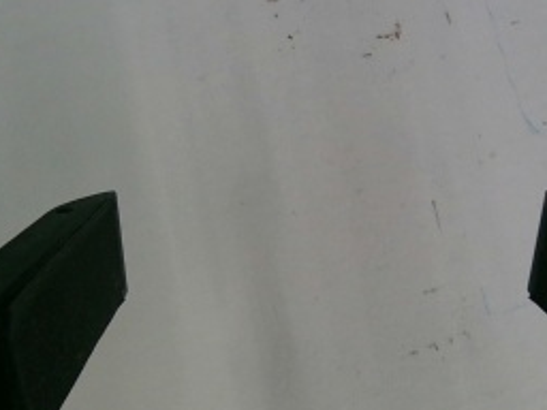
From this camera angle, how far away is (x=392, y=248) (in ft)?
0.775

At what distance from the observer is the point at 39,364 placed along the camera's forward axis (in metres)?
0.068

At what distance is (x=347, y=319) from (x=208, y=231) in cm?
8.1

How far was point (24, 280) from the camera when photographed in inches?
2.63

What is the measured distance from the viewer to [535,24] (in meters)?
0.250

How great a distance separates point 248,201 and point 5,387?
0.562 feet

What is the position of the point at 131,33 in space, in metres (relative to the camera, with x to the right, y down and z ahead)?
(-0.070, -0.085, 0.228)

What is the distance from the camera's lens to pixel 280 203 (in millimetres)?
232

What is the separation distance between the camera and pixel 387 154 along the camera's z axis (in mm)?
238

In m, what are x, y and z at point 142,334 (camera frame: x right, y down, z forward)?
(-0.062, 0.061, 0.223)

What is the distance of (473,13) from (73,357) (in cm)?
25.6

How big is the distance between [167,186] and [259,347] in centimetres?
9.0

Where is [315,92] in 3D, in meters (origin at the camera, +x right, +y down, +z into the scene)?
(0.022, -0.058, 0.236)

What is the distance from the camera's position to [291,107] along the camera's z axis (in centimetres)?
23.4

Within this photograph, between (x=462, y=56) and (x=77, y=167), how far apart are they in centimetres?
20.6

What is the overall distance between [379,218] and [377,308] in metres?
0.045

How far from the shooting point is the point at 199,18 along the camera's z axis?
9.12 inches

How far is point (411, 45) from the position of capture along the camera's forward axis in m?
0.242
